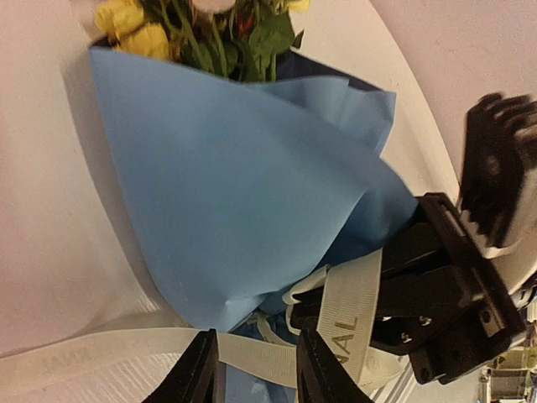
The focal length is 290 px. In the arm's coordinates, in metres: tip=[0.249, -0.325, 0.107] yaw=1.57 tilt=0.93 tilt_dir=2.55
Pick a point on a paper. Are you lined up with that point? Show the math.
Paper: at (235, 185)
Spot straight below the gripper: (197, 319)
Error right in the picture ≈ -0.002 m
Error up in the picture ≈ 0.063 m
Picture right, in the arm's axes = (cos(yaw), sin(yaw)) = (cos(1.57), sin(1.57)) = (0.001, 1.000)
Picture up, in the arm's axes = (-sin(yaw), cos(yaw)) = (-1.000, 0.001)
Move = error right × picture right + error up × picture up = -0.002 × (0.001, 1.000) + 0.063 × (-1.000, 0.001) = (-0.063, -0.002) m
New position = tip + move = (0.249, -0.325) + (-0.063, -0.002) = (0.186, -0.327) m
Length of the move = √((-0.063)² + (-0.002)²) = 0.063 m
Lined up (within 0.02 m)? 0.063 ≥ 0.02, so no
